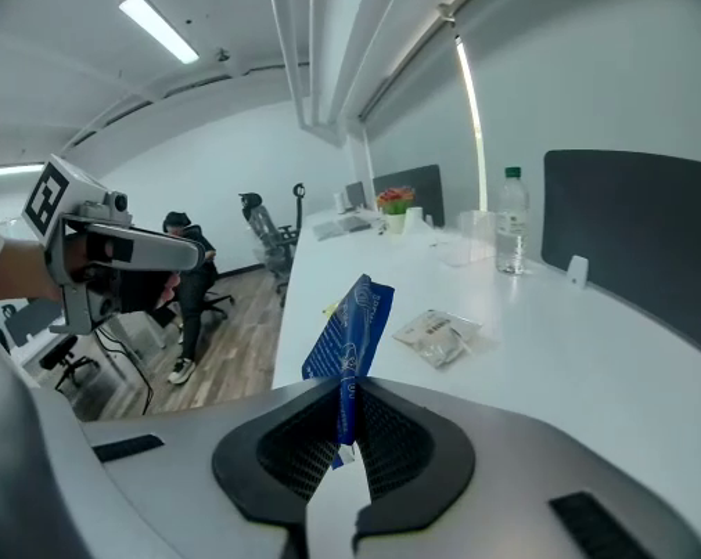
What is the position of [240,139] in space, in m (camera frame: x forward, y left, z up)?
(2.600, 1.669, 2.124)

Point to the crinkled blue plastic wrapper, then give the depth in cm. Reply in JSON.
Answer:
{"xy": [349, 318], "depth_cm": 11.9}

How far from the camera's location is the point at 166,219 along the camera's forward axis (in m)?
1.84

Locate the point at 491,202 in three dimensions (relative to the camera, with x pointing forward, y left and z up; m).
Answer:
(0.802, -0.627, 0.340)

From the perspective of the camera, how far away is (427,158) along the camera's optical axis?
1180 millimetres

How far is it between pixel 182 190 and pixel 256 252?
2214 mm

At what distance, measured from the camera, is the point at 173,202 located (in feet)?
8.81

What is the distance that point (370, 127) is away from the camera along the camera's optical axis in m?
1.97

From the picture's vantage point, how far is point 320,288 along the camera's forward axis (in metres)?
0.51

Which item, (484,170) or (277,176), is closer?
(484,170)

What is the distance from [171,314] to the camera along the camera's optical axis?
166.5cm

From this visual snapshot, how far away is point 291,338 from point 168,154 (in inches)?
159.04

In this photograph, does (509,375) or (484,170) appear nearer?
(509,375)

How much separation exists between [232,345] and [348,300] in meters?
1.86

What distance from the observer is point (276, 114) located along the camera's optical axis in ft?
8.46

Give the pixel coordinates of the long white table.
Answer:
[571, 332]

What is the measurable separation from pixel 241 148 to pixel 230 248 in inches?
62.67

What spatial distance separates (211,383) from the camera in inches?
47.75

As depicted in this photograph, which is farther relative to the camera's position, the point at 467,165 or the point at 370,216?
the point at 370,216
